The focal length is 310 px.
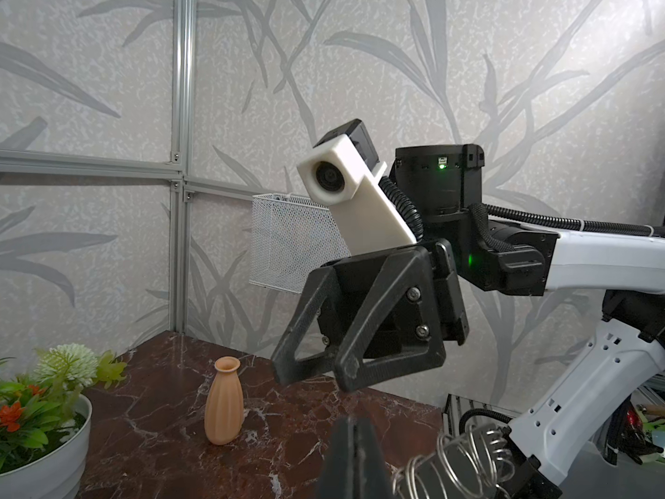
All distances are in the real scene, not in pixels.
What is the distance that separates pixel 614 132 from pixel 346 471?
0.751 metres

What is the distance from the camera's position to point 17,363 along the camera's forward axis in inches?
22.28

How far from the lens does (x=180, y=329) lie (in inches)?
34.53

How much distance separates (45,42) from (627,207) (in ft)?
3.395

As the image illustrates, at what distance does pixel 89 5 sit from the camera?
57.8 centimetres

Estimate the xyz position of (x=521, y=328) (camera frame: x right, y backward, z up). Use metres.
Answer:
(0.410, -0.653, -0.161)

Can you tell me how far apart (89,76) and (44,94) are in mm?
84

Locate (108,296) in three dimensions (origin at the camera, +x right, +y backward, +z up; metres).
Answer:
(-0.475, -0.707, -0.095)

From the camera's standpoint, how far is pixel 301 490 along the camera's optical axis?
0.468 meters

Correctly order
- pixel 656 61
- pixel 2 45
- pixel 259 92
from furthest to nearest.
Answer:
pixel 259 92
pixel 656 61
pixel 2 45

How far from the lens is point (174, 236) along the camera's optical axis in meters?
0.835

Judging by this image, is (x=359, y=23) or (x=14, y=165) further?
(x=359, y=23)

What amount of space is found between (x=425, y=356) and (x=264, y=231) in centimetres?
60.3

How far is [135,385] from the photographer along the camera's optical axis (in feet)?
2.095

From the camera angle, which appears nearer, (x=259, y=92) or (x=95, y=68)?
(x=95, y=68)

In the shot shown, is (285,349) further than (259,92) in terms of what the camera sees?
No

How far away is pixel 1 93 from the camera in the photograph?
49.4cm

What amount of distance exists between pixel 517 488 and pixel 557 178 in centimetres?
51.2

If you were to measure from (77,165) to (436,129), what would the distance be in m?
0.662

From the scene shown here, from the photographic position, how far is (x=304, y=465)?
1.665ft

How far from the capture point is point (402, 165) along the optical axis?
0.856 feet

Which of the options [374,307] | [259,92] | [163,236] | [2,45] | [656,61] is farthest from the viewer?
[163,236]

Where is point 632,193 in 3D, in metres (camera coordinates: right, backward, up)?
(0.565, -0.557, 0.099)
